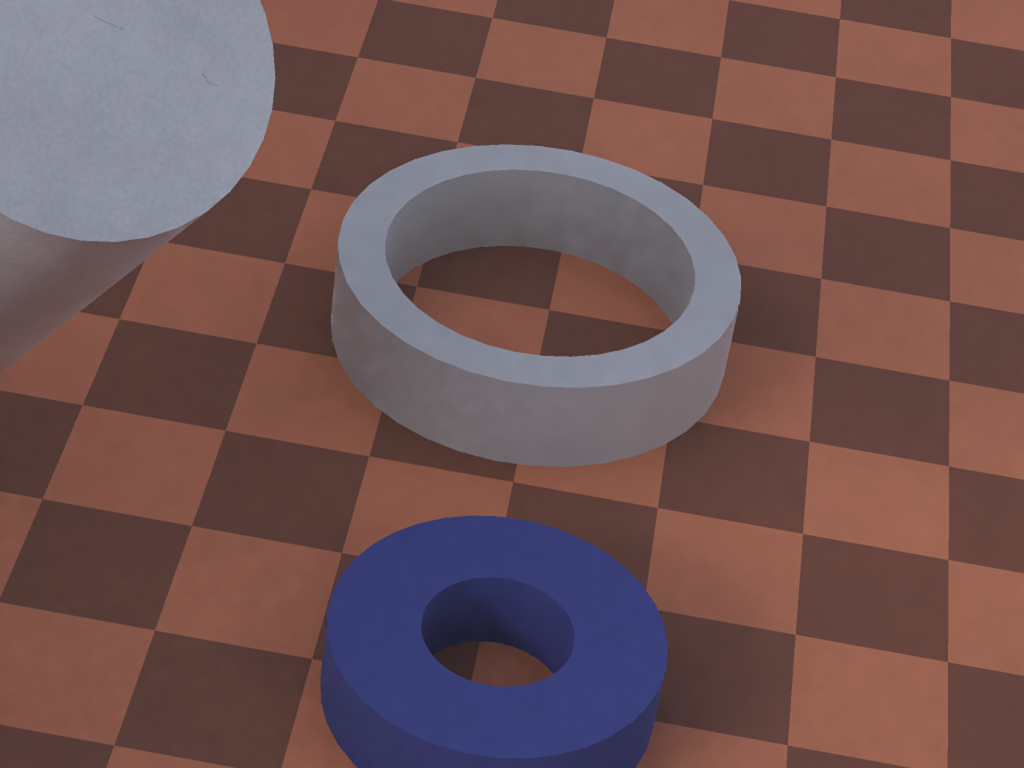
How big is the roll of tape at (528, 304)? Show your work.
True span ≈ 9.6 cm
Endpoints: (335, 277), (732, 334)
Span in the image = √((732 − 335)² + (334 − 277)²) = 401 px
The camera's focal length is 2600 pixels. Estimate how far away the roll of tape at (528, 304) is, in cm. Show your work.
Distance = focal length × true span / span in the image = 2600 × 9.6 / 401 = 62.2 cm
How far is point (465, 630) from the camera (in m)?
0.56
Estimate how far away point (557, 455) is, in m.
0.61
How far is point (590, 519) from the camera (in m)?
0.59
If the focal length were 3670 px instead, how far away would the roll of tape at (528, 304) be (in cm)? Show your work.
Distance = focal length × true span / span in the image = 3670 × 9.6 / 401 = 87.9 cm
